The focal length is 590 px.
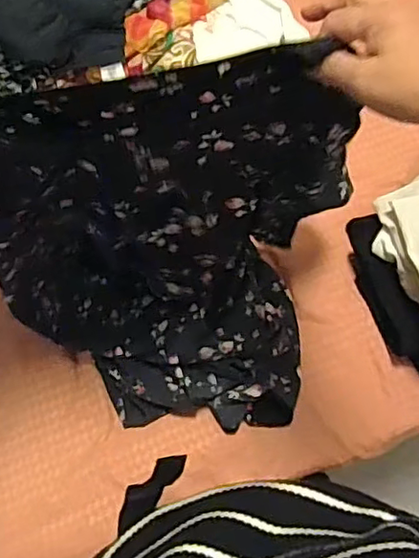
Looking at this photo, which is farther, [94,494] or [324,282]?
[324,282]

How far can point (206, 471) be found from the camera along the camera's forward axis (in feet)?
2.601

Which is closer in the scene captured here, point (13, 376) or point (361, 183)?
point (13, 376)

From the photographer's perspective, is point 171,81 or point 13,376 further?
point 13,376

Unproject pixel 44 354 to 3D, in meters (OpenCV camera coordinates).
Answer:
(-0.236, 0.107, 0.827)

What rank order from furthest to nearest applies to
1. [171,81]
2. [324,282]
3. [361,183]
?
[361,183] → [324,282] → [171,81]

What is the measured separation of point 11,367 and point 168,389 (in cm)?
22.8

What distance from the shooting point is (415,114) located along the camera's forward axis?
0.380 m

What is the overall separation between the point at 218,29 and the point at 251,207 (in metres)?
0.502

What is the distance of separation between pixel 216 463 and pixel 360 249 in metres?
0.363

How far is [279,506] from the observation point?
38.1cm

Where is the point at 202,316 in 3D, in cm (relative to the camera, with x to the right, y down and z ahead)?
(-1.2, 4.7, 78.5)

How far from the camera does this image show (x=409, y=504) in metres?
1.369

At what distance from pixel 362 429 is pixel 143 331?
32.2cm

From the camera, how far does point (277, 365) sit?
83.6 cm

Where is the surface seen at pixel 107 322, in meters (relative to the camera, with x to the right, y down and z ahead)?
(-0.144, 0.059, 0.821)

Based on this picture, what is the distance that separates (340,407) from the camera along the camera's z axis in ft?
2.798

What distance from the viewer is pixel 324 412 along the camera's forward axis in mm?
844

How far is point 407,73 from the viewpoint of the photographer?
0.369 metres

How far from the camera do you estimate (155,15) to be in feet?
3.063

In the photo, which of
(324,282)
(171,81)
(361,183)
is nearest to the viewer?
(171,81)

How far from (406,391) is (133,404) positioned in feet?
1.231

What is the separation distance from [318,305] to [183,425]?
26.0 cm
